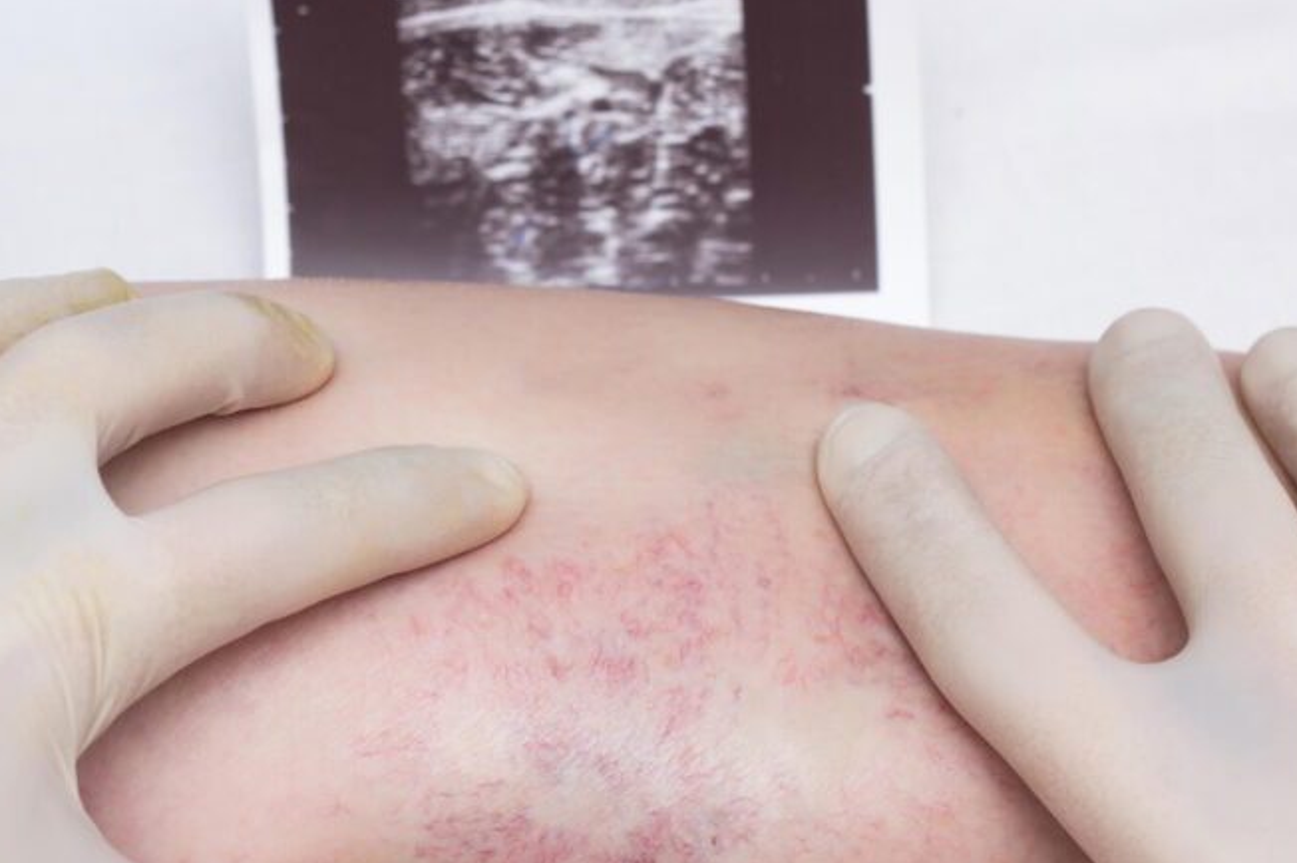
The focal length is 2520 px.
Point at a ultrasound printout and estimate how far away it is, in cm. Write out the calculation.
Pixel: (577, 80)
Endpoints: (279, 60), (872, 98)
Size in pixels = √((872 − 279)² + (98 − 60)²) = 594 px
Real size ≈ 9.6 cm
Depth = focal length × real size ÷ size in pixels = 2520 × 9.6 ÷ 594 = 40.7 cm
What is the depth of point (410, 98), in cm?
40.4
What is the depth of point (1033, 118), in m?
0.436
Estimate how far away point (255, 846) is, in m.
0.254
